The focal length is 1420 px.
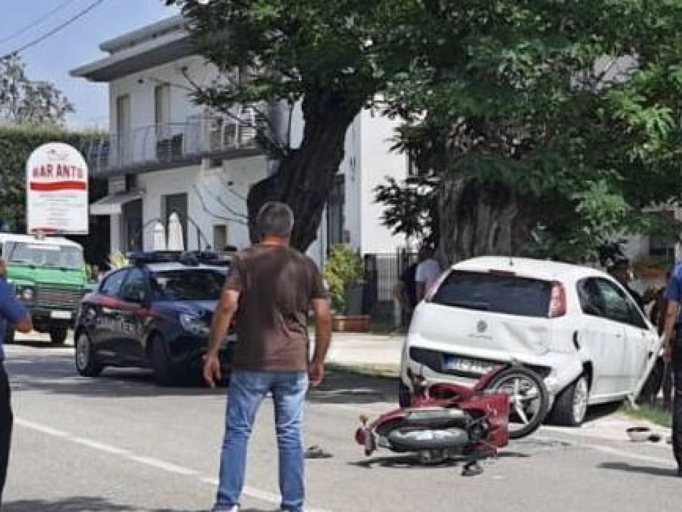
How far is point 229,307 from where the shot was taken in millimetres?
7973

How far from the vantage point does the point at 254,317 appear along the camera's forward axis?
800cm

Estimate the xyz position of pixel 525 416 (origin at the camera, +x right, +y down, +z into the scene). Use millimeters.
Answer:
(1616, 1400, 12473)

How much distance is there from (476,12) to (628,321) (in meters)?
3.81

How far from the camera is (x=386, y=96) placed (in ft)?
54.1

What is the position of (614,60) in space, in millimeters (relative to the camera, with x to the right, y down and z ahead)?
(3221, -2299, 16819)

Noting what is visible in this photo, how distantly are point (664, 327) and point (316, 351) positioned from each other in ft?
12.3

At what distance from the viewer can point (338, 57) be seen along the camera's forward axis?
1713 cm

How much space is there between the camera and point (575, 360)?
1359cm

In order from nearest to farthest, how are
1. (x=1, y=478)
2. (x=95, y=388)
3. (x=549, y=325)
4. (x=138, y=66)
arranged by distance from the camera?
1. (x=1, y=478)
2. (x=549, y=325)
3. (x=95, y=388)
4. (x=138, y=66)

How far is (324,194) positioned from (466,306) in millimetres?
8893

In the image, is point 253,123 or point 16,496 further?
point 253,123

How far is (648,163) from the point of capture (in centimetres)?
1600

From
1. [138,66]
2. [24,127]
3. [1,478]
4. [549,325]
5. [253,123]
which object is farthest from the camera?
[24,127]

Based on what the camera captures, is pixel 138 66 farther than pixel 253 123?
Yes

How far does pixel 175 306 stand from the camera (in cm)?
1795

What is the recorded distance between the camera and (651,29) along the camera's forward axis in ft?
52.2

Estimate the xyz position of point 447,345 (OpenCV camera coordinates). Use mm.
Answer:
(1031, 862, 13735)

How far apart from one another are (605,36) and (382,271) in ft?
56.8

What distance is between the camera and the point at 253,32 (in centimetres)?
1914

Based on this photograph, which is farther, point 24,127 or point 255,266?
point 24,127

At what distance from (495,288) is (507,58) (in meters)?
2.59

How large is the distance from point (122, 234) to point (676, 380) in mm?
38939
